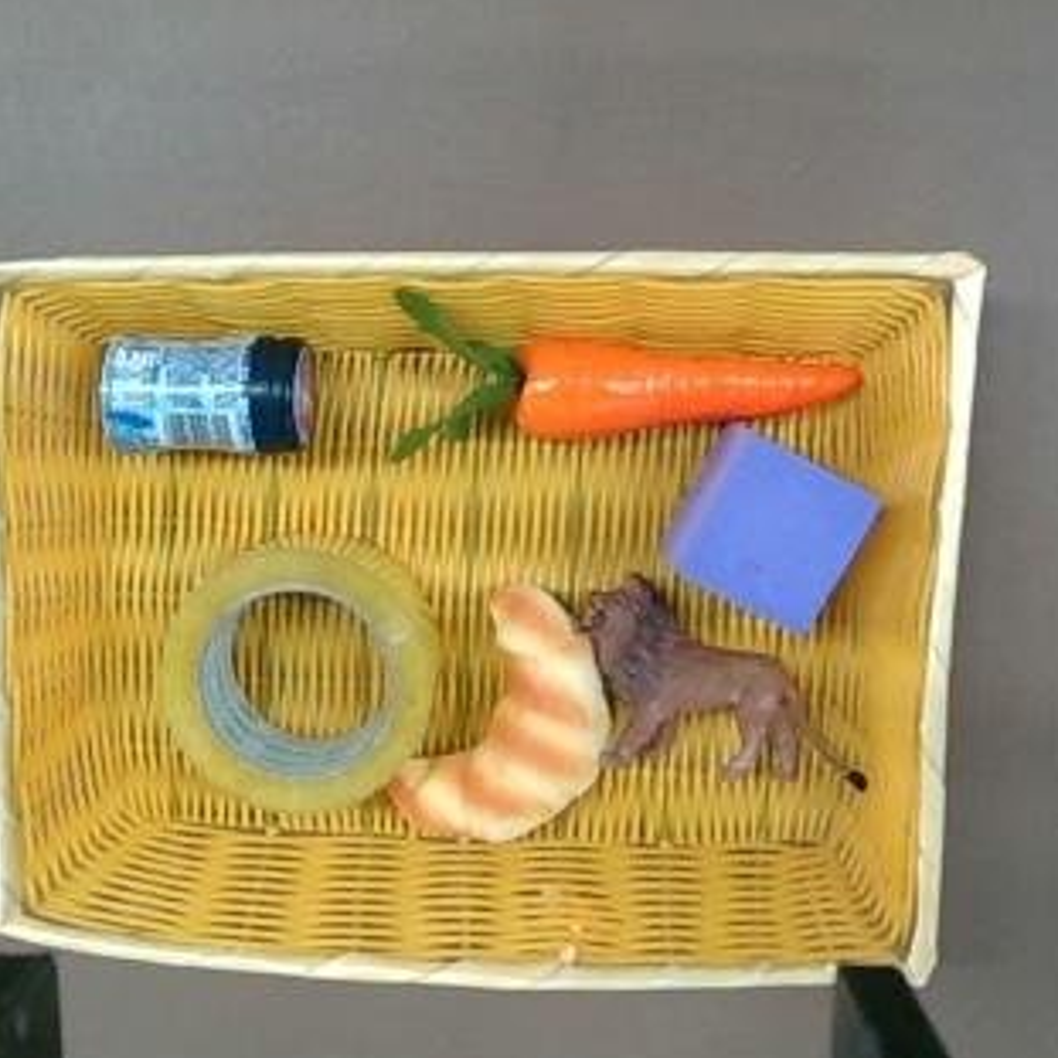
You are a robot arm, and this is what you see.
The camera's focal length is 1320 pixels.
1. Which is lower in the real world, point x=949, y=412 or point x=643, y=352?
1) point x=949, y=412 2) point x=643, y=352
2
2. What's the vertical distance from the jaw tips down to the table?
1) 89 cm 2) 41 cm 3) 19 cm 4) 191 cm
2
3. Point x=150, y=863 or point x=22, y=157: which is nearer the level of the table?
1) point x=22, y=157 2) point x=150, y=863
1
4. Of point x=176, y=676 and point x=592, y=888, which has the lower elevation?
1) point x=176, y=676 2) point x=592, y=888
2
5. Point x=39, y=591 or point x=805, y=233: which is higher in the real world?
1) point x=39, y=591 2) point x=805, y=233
1
